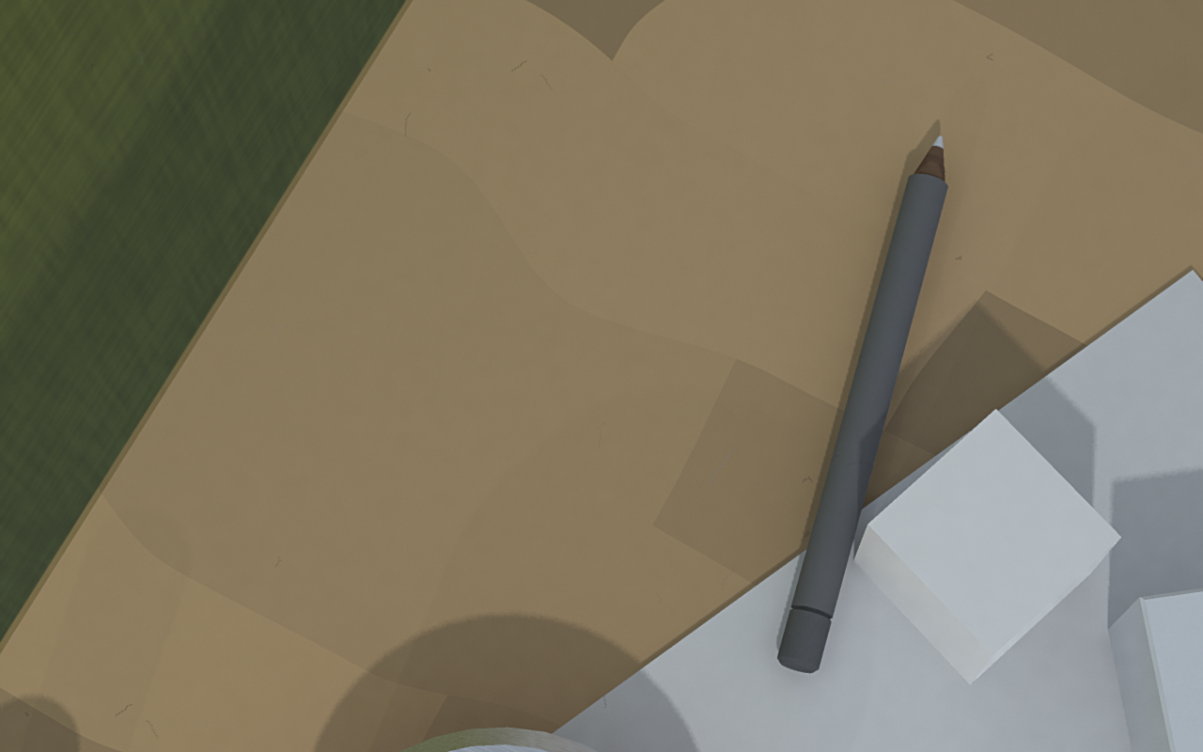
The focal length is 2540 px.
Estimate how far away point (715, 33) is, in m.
0.580
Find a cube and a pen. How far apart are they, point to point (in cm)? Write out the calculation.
Cube: pixel (983, 546), depth ~ 50.8 cm
Pen: pixel (865, 416), depth ~ 54.3 cm
Difference across the image ~ 3.2 cm
Depth difference = 54.3 - 50.8 = 3.5 cm
Distance = sqrt(difference across the image**2 + depth difference**2) = sqrt(3.2**2 + 3.5**2) = 4.7 cm
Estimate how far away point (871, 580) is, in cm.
54.2
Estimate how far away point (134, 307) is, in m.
1.022
